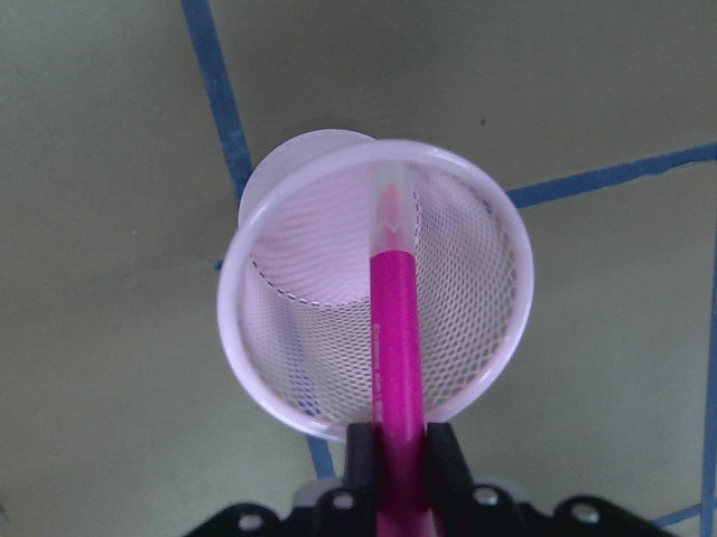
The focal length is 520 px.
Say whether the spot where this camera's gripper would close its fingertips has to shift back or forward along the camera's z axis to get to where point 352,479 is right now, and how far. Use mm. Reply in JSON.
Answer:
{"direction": "back", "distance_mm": 36}

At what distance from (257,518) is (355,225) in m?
0.146

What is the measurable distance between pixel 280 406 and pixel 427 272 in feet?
0.265

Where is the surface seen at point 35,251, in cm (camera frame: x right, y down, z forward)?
(-13.5, -0.7, 21.5)

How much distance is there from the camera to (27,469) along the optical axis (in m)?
0.245

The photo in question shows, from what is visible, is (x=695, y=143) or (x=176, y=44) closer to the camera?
(x=176, y=44)

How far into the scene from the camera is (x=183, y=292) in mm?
233

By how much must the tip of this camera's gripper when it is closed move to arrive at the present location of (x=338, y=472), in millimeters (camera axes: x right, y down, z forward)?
(-24, 53, 121)

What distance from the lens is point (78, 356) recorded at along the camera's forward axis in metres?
0.233

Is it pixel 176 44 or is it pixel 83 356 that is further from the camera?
pixel 83 356

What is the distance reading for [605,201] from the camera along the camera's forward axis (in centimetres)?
26.1

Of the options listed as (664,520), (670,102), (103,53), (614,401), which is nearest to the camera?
(103,53)

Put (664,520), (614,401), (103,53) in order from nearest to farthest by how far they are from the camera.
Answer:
1. (103,53)
2. (614,401)
3. (664,520)

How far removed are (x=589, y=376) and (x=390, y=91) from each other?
194 millimetres

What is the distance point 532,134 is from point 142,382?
0.215 m

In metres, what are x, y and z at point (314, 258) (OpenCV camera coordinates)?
(-0.021, -0.004, 0.234)

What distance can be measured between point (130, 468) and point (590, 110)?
281mm

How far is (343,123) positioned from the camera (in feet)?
0.730

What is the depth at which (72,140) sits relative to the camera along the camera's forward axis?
8.06 inches

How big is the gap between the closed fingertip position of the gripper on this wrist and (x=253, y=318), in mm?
64

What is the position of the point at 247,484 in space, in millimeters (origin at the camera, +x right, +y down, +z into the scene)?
(-59, 113, 272)

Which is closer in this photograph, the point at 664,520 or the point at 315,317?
the point at 315,317

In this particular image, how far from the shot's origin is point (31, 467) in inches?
9.65

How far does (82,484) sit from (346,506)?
7.98 inches

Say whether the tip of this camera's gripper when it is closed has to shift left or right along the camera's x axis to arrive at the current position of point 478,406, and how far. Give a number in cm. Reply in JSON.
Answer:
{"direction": "right", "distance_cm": 5.3}

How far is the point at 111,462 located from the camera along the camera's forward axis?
252 millimetres

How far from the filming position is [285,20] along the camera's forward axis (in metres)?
0.206
